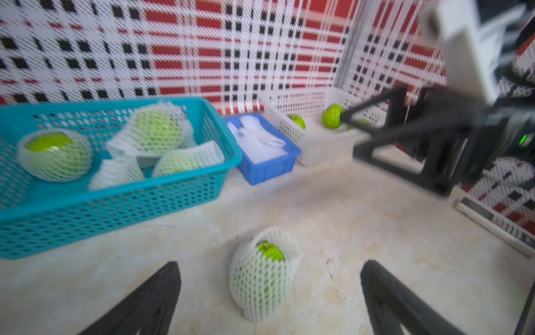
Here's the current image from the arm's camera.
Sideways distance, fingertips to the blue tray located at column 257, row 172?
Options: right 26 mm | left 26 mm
left 26 mm

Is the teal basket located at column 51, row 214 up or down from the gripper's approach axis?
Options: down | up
down

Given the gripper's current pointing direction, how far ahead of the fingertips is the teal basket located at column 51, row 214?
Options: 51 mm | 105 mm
105 mm

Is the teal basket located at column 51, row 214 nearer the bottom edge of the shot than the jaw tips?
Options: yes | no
no

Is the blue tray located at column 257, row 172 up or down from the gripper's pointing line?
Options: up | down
down

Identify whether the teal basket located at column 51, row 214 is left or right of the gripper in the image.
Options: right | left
left

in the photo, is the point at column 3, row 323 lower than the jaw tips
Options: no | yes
yes

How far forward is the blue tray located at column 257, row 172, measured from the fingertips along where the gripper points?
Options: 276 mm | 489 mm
276 mm

